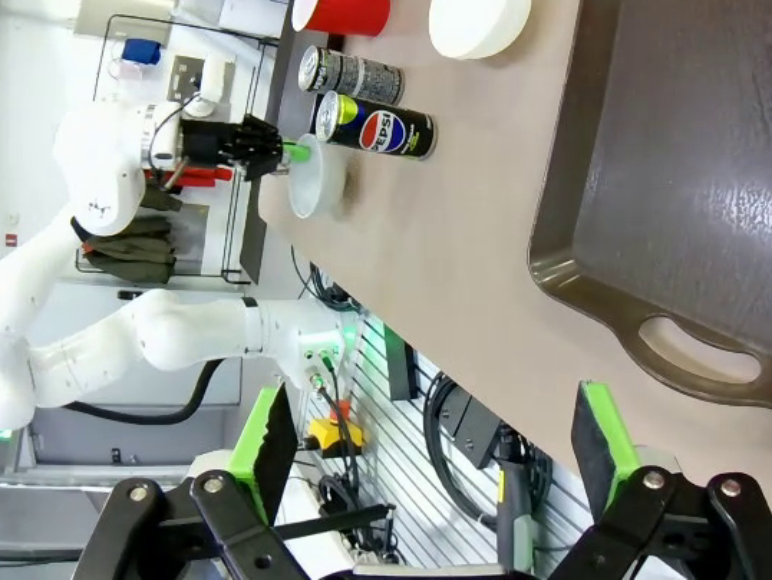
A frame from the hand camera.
Viewed in portrait after an anticlockwise quarter-turn, does the tray near (711, 195) lie toward the top or bottom? Answer: top
To push the tray near (711, 195) aside, should the gripper travel along the left or right part of the frame? Answer: right
